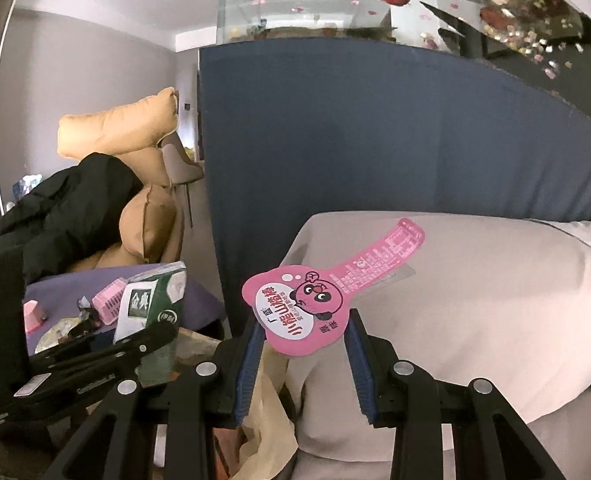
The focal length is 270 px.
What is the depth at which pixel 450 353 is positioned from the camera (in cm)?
17.1

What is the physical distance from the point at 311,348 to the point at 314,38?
1.280 feet

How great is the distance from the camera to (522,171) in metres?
0.352

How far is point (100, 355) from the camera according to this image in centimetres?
13.2

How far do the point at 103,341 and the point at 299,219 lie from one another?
0.317m

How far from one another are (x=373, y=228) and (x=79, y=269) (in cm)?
74.9

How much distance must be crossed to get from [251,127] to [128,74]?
361.5cm

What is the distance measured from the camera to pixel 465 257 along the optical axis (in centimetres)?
21.8

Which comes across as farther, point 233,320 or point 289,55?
point 233,320

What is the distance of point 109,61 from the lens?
2.102 m

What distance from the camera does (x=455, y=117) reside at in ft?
1.101

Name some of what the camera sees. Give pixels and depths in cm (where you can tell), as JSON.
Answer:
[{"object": "carton", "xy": [150, 302]}, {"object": "pink snack wrapper", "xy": [303, 306], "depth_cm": 11.7}]

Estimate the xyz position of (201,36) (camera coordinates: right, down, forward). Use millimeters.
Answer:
(-1588, -3410, 3374)

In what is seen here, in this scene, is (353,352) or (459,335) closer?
(353,352)

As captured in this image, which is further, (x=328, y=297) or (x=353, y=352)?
(x=328, y=297)

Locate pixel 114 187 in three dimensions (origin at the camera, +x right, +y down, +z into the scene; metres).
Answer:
(-0.590, -0.176, 0.728)

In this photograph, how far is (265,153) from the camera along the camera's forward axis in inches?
15.02

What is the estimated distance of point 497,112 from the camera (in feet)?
1.051
